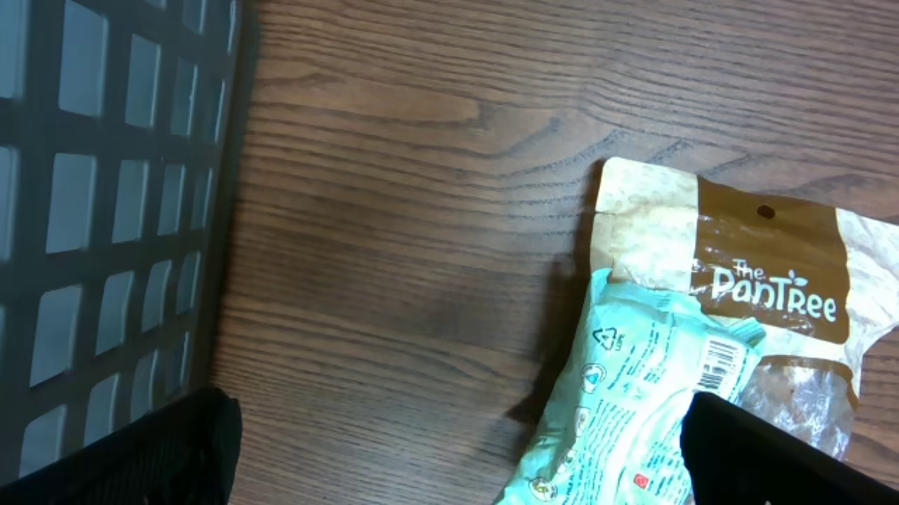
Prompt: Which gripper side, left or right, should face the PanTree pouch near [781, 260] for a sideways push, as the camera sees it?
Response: Right

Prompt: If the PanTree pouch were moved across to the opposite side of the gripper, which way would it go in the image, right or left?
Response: Left

